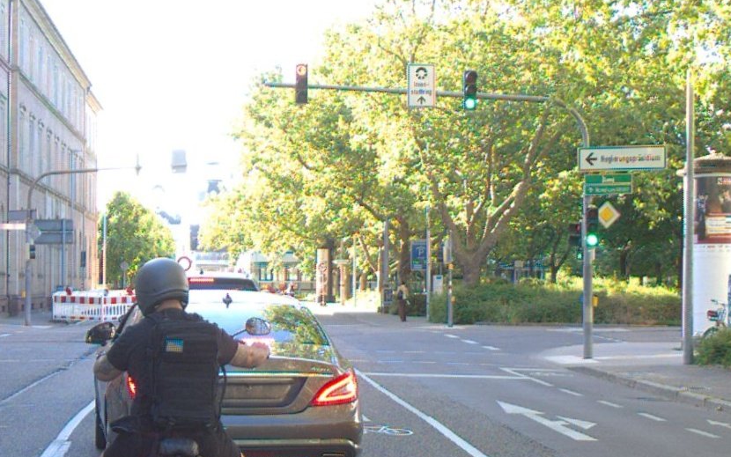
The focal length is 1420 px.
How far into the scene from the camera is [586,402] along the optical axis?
19.5 metres

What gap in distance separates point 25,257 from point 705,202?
3728cm

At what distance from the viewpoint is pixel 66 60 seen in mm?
78016

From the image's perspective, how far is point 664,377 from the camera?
24.0m

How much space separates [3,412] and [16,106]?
44.6 m

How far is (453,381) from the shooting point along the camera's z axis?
2317 cm

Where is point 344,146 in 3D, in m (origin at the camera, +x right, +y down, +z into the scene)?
(-1.04, -3.77, 69.47)

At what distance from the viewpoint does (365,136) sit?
201 ft

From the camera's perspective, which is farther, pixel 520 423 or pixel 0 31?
pixel 0 31

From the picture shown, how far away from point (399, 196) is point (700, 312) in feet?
122

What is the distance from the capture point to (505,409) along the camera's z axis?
18.1 m

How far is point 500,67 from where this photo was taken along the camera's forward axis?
49.9 meters

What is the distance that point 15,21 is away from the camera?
5987cm

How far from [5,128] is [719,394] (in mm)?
43728

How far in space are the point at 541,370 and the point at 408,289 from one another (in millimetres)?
36394

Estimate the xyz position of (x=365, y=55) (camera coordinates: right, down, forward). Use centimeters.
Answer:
(-2, -613, 5355)

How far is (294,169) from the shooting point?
77.7 metres

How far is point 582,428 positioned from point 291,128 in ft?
196

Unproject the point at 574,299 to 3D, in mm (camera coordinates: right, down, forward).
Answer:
(7618, 2506, 52946)
